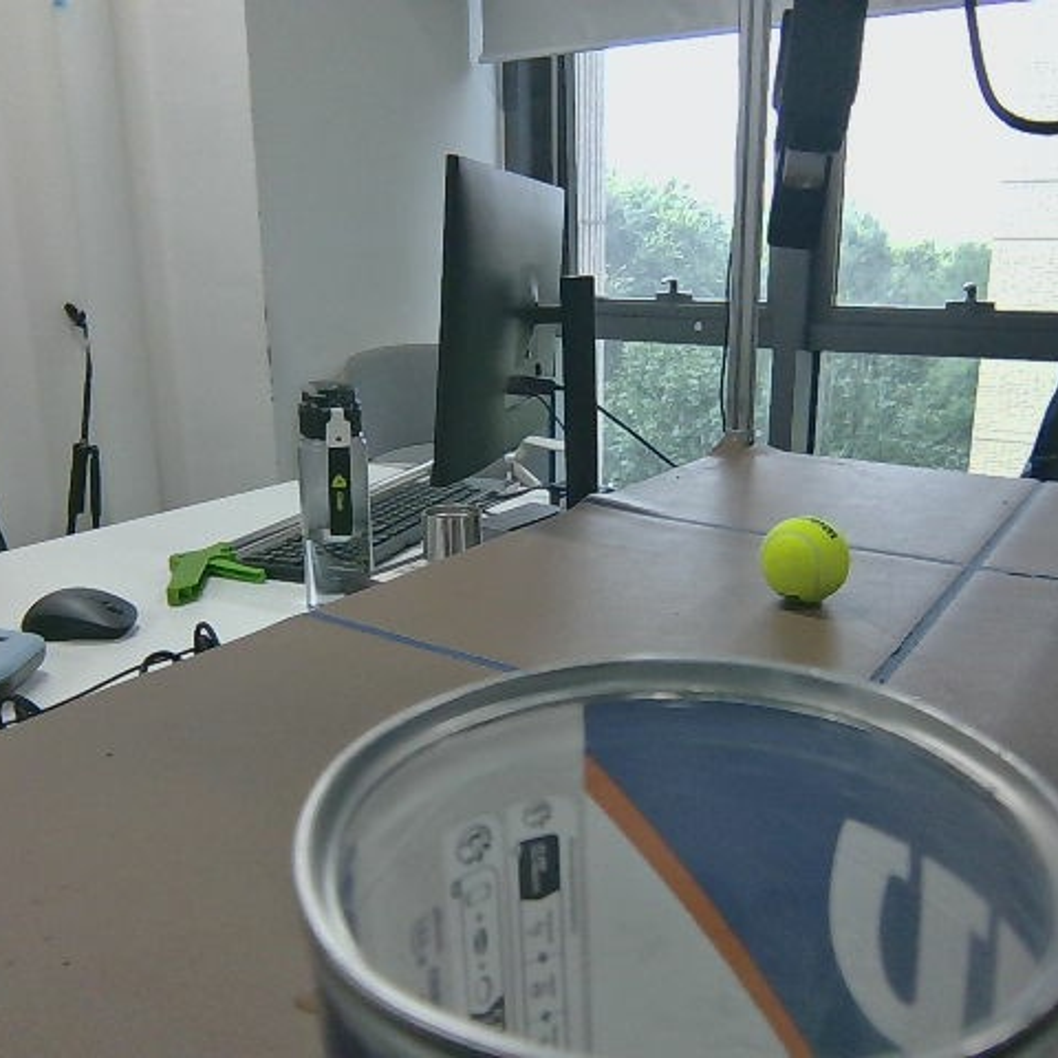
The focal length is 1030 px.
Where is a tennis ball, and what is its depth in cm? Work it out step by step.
Position in the image: (805, 560)
Endpoints: (761, 559), (849, 559)
Apparent span = 849 − 761 = 88 px
Physical span ≈ 6.5 cm
Distance = focal length × physical span ÷ apparent span = 1030 × 6.5 ÷ 88 = 76.1 cm
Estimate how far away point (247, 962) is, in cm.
39.3
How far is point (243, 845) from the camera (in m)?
0.471
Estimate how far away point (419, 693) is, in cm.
63.3
